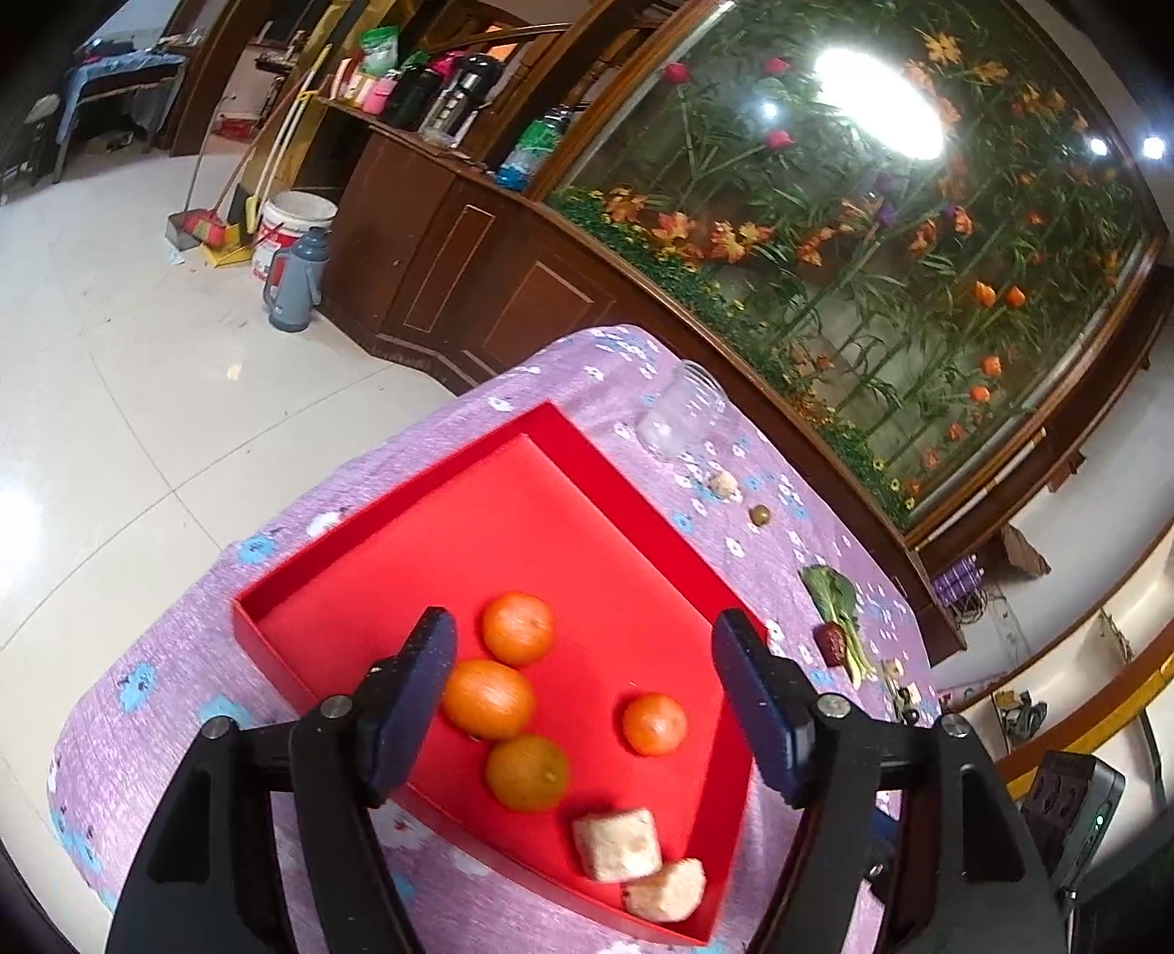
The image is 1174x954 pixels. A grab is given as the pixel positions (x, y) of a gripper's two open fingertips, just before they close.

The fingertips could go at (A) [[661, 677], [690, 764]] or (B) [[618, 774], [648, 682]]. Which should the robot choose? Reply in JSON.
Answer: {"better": "B", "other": "misses"}

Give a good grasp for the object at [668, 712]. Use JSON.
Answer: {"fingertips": [[624, 682], [657, 777]]}

